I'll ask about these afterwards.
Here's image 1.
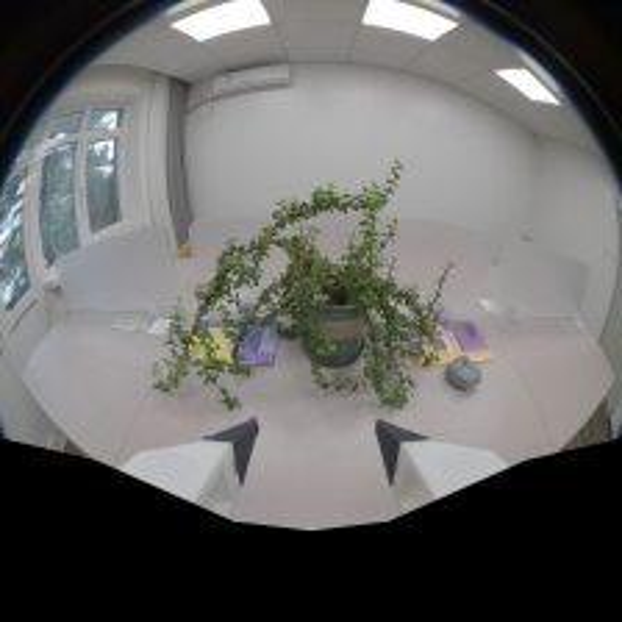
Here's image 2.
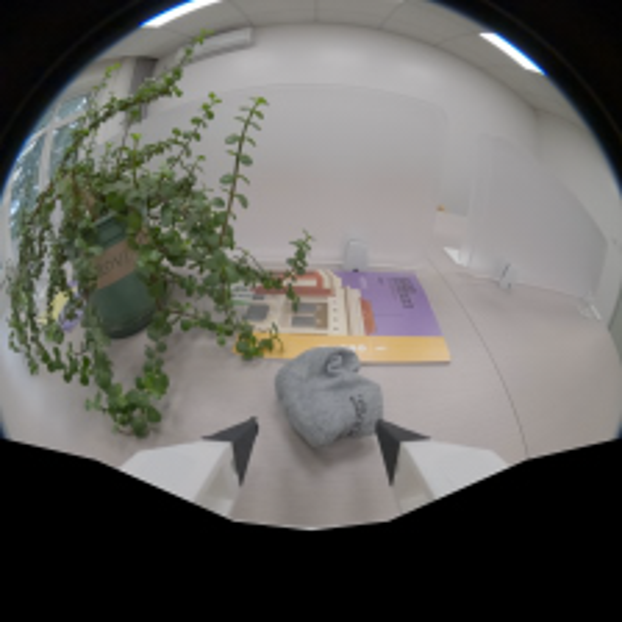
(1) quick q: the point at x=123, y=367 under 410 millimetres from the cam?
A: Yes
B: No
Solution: A
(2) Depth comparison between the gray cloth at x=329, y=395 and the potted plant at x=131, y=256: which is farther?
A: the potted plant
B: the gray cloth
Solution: A
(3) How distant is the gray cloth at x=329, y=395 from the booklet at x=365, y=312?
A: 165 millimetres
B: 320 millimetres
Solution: A
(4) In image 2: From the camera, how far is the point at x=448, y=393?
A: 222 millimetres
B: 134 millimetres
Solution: A
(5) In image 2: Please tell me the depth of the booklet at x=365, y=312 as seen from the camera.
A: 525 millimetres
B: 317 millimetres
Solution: B
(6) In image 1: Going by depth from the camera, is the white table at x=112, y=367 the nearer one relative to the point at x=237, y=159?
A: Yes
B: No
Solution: A
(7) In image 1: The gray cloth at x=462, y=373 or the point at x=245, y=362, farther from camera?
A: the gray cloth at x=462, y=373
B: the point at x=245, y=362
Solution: B
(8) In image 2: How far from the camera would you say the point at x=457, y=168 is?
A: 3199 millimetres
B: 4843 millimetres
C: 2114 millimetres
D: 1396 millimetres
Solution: D
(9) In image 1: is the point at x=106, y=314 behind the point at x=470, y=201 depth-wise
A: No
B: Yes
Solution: A
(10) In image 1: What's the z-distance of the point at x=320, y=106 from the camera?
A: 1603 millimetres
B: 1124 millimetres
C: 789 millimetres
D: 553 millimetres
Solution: A
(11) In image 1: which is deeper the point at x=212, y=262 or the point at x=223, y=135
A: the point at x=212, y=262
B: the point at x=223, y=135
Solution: B
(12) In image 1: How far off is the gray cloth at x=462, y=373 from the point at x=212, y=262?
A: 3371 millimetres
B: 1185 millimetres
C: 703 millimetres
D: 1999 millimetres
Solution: C
